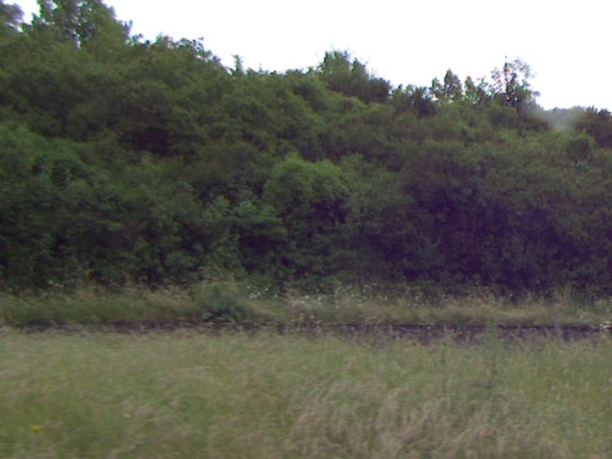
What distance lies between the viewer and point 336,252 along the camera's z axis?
2442cm

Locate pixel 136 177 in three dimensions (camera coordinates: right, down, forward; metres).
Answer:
(-3.93, -1.13, 23.34)

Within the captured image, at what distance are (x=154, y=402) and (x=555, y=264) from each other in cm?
2191

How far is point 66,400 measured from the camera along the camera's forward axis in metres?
6.86

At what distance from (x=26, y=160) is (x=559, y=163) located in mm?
14770

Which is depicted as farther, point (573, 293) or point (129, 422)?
point (573, 293)

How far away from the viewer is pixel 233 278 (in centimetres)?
2169

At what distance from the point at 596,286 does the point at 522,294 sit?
306cm

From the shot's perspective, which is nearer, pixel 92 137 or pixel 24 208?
pixel 24 208

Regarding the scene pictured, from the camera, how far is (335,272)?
2431 cm

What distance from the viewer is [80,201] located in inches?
899

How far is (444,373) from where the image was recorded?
8.56 metres

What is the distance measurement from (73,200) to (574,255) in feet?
46.7

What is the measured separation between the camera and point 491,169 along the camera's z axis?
84.7 ft

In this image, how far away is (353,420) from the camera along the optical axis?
656 cm

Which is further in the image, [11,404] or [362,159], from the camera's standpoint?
[362,159]

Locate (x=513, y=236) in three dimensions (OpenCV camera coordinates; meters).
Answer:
(5.90, 0.12, 25.39)

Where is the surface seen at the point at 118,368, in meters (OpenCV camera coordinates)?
(-1.63, 1.21, 8.47)

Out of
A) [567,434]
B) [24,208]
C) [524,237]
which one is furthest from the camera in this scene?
[524,237]

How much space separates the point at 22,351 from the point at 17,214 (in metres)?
14.1

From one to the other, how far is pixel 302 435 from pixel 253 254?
60.4ft

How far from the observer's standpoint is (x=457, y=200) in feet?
84.2

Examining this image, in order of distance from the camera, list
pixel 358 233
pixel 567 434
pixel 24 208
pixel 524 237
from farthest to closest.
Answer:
pixel 524 237
pixel 358 233
pixel 24 208
pixel 567 434
